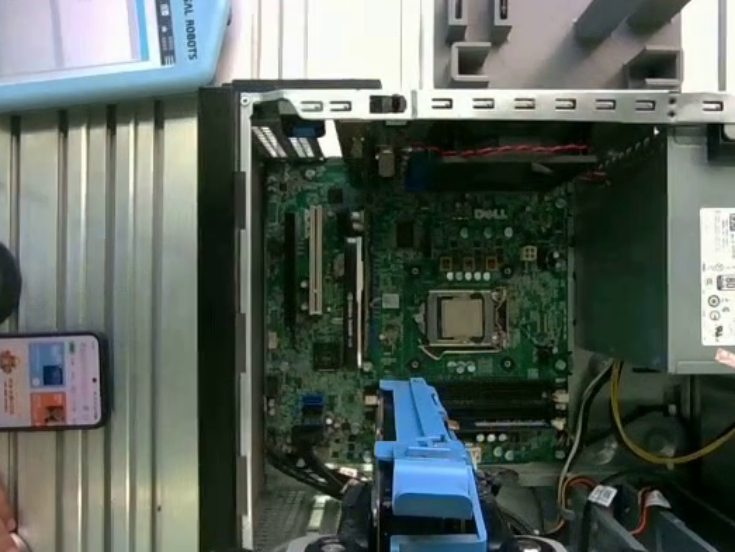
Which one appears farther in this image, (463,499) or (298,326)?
(298,326)

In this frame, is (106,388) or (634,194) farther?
(106,388)

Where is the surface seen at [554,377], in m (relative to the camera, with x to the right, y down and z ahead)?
(0.152, 0.082, 0.443)

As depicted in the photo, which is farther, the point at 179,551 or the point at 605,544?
the point at 179,551

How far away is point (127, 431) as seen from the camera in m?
0.464

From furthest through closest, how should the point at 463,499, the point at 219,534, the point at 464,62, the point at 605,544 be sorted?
the point at 464,62 → the point at 605,544 → the point at 219,534 → the point at 463,499

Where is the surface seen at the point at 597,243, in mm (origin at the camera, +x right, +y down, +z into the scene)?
(171, -24, 407)

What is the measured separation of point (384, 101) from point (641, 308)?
20.0 centimetres

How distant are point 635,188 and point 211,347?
27.2cm

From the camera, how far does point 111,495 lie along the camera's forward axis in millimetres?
464

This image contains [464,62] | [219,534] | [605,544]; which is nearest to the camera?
[219,534]

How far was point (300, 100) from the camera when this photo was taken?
29.5cm

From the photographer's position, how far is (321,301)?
1.426 ft

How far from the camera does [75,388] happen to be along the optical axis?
0.451 meters

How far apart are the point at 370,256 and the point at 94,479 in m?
0.296

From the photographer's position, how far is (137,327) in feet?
1.528

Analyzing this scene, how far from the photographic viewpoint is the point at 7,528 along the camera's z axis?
0.454 m

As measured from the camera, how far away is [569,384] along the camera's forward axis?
451 mm

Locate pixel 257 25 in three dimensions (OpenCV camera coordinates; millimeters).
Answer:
(-91, -208, 469)

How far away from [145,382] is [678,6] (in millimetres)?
529

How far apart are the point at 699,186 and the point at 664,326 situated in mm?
82

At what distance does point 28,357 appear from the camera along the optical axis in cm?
45.3

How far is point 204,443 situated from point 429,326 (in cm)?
20.9
